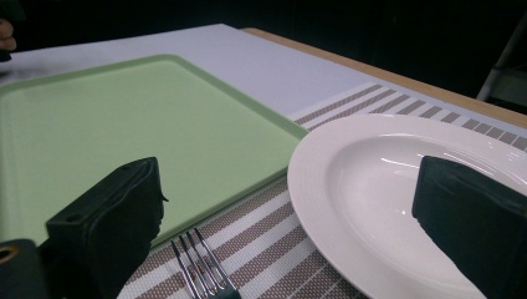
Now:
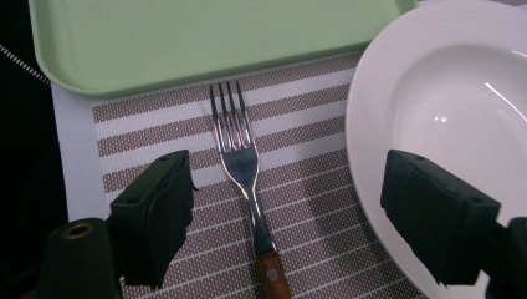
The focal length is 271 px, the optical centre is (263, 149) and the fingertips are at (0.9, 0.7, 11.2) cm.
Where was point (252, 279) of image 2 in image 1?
out of view
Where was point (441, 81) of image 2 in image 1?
[354, 168]
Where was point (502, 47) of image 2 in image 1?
[374, 134]
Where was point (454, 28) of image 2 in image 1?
[339, 134]
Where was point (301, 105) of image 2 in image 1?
[260, 230]
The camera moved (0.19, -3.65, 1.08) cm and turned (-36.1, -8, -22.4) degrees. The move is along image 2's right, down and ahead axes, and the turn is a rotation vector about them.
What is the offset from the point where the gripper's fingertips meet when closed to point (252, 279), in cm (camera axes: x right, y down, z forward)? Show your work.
Match in image 1: out of view, so can't triangulate
Depth ≈ 15.7 cm
Right of the camera = (x − centre x) × depth ÷ focal length = (252 − 263) × 15.7 ÷ 271 = -0.6 cm
Down from the camera = (y − centre y) × depth ÷ focal length = (279 − 149) × 15.7 ÷ 271 = 7.5 cm
From the fingertips = (right, down, depth) − fingertips = (-0.6, 7.5, 15.7) − (0.9, 0.7, 11.2) = (-1.5, 6.8, 4.5) cm
Between the fingers? no
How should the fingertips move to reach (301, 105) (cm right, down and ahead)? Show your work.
Match in image 1: (260, 230)
Lens distortion: small
Corrected for the turn = (260, 230) rotated by (36.1, 8, 22.4) degrees = (302, 58)
Shift in y = 58 − 105 = -47 px
Pixels from centre = 58 − 149 = -91 px
Depth = (focal length × move down − pixels from centre × move ahead) ÷ shift = (271 × (-3.65) − (-91) × 1.08) ÷ (-47) = (-989.15 − (-98.28)) ÷ (-47) = -890.87 ÷ (-47) = 19.0 cm
Right of the camera = (x − centre x) × depth ÷ focal length = (301 − 263) × 19.0 ÷ 271 = 2.7 cm
Down from the camera = (y − centre y) × depth ÷ focal length = (105 − 149) × 19.0 ÷ 271 = -3.1 cm
From the fingertips = (right, down, depth) − fingertips = (2.7, -3.1, 19.0) − (0.9, 0.7, 11.2) = (1.8, -3.8, 7.8) cm
Between the fingers? no
